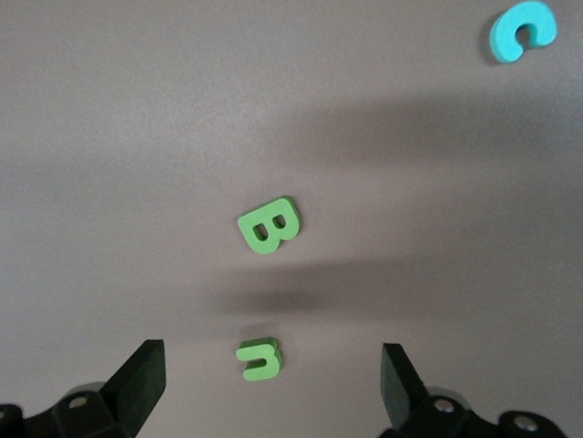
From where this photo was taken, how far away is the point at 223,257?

21.4cm

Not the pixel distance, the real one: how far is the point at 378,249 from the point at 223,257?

8.8cm

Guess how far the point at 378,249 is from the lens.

20.2cm

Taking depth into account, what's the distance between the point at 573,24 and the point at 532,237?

10.2cm

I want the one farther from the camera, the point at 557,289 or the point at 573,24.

the point at 557,289

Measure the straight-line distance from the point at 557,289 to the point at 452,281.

5.6cm

